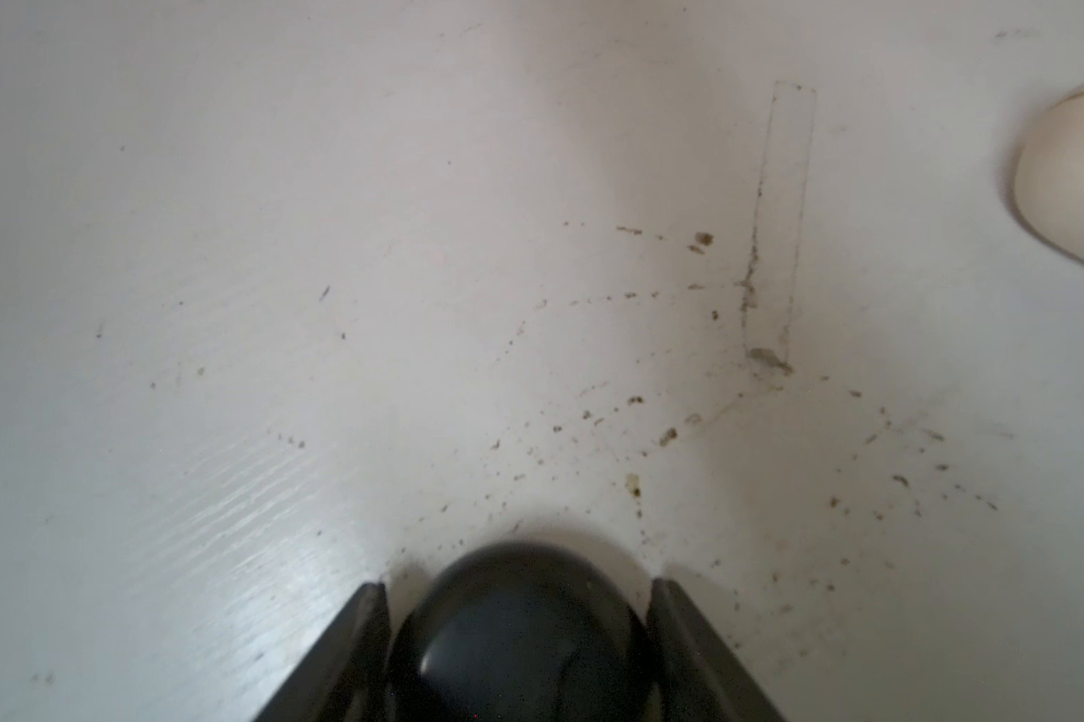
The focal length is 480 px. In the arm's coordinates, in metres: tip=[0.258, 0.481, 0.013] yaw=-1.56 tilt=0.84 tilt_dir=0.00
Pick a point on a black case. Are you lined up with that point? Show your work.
Black case: pixel (520, 670)
Where the gripper would land if lowered vertically: (512, 611)
Gap right in the image ≈ 0.001 m
Gap up in the image ≈ -0.006 m
Image right, in the arm's axes = (cos(yaw), sin(yaw)) = (cos(-1.56), sin(-1.56)) = (0.011, -1.000)
Image up, in the arm's axes = (-sin(yaw), cos(yaw)) = (1.000, 0.011)
Move = gap right × image right + gap up × image up = 0.001 × (0.011, -1.000) + (-0.006) × (1.000, 0.011) = (-0.006, -0.001) m
Target = tip + move = (0.258, 0.481) + (-0.006, -0.001) = (0.252, 0.480) m
Length of the move = √((-0.006)² + (-0.001)²) = 0.006 m
Lined up (within 0.02 m)? 0.006 < 0.02, so yes
